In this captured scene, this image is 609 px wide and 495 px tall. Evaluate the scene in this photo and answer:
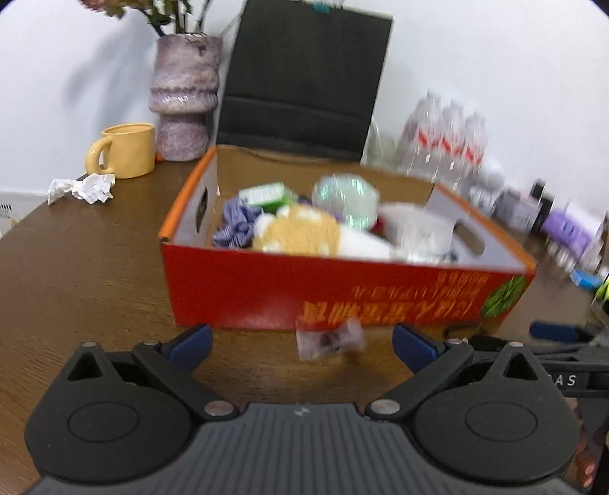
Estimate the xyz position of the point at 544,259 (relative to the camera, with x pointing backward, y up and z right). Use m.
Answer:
(-0.454, -0.009, 0.527)

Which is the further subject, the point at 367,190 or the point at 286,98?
the point at 286,98

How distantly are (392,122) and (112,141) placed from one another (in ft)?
1.770

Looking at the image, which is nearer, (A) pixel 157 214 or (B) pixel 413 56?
(A) pixel 157 214

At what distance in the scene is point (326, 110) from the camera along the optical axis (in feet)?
1.408

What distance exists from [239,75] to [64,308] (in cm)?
41.6

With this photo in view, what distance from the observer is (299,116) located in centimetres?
43.5

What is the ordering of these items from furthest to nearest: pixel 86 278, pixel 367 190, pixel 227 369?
pixel 367 190, pixel 86 278, pixel 227 369

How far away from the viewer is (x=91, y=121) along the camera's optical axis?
49.8cm

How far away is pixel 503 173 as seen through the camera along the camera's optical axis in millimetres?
528

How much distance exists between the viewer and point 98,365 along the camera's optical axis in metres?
0.067

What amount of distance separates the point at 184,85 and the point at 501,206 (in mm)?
781

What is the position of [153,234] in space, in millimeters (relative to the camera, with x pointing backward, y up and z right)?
(-273, 22, -160)

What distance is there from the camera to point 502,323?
0.250 meters

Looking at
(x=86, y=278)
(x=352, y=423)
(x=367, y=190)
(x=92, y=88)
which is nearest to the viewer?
(x=352, y=423)

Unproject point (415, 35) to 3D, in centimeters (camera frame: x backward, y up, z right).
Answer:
(-42.8, 46.0, 23.6)

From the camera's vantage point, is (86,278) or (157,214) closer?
(86,278)

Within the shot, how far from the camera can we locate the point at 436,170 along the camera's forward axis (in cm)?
55.9

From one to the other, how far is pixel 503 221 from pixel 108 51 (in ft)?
3.447

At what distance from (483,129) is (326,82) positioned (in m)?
0.381

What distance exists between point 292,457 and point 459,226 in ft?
1.238

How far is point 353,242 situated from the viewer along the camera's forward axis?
9.10 inches

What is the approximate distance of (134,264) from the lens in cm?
22.9
